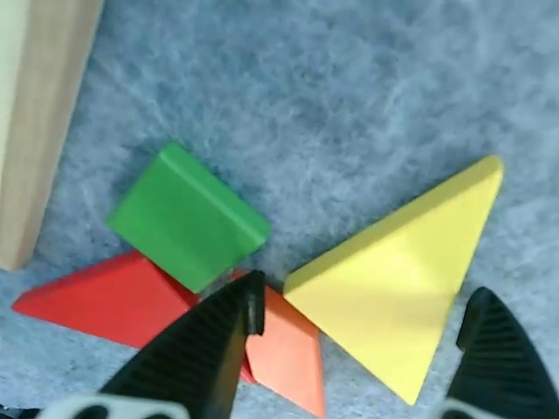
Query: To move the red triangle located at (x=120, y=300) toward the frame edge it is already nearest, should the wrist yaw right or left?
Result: right
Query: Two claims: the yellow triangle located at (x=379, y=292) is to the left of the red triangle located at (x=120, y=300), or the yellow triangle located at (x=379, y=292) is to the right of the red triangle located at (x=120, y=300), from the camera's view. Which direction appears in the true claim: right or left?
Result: right
